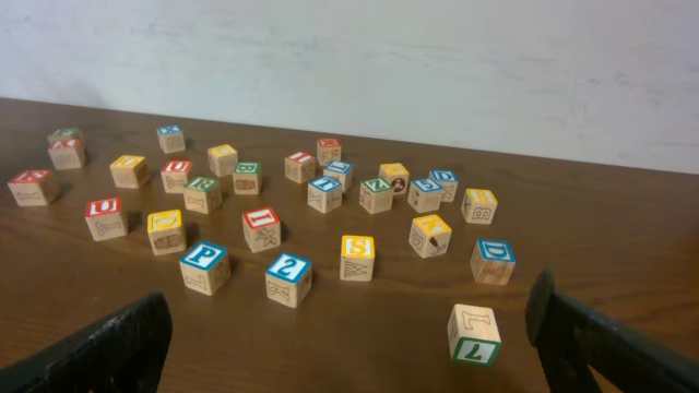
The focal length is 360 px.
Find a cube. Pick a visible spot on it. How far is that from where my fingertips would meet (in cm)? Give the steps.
Where the fingertips would meet: at (345, 325), depth ≈ 9.5 cm
Cube: at (472, 328), depth ≈ 25.8 cm
Ahead = object depth − fingertip depth = 25.8 − 9.5 = 16.3 cm
Right of the fingertips ≈ 9.3 cm
Down from the fingertips ≈ 6.3 cm
Straight-line distance = √(ahead² + right² + down²) = √(16.3² + 9.3² + 6.3²) = 19.8 cm
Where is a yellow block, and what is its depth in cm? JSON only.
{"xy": [164, 219], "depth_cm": 34.0}
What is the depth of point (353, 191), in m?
0.462
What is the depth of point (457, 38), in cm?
52.3
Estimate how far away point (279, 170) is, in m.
0.496
